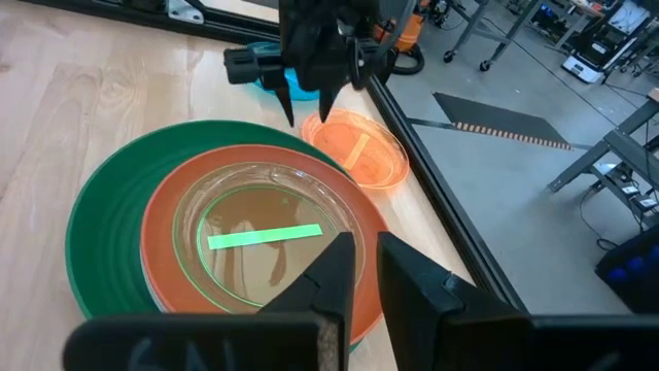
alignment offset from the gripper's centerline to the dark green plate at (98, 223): 7.2 in to the left / 2.2 in down
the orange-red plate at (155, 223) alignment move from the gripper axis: 5.3 in to the left / 2.0 in down
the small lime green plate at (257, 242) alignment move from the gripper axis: 2.8 in to the left / 3.4 in down
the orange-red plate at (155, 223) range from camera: 9.2 in
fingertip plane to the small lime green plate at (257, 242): 5.9 in
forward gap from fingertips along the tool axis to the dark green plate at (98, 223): 4.8 in
